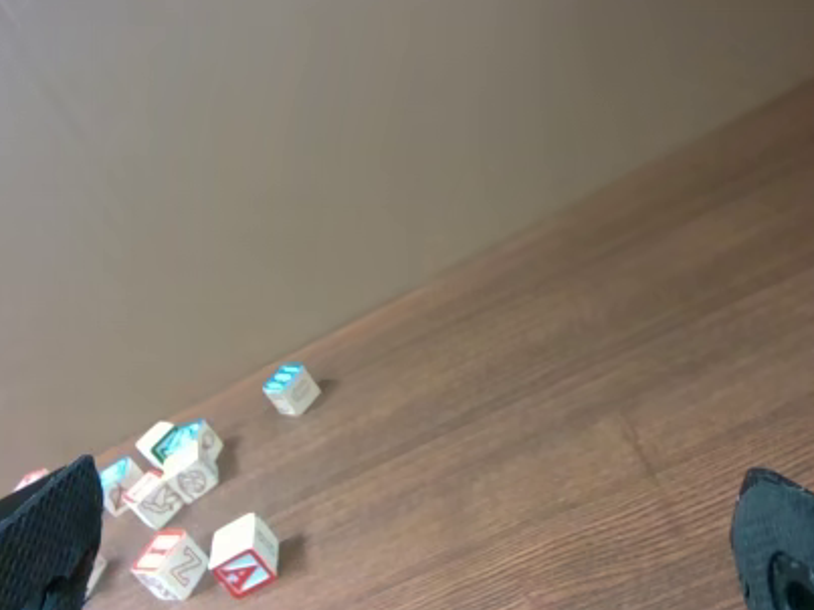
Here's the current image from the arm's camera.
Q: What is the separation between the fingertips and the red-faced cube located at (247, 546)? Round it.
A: That's about 33 cm.
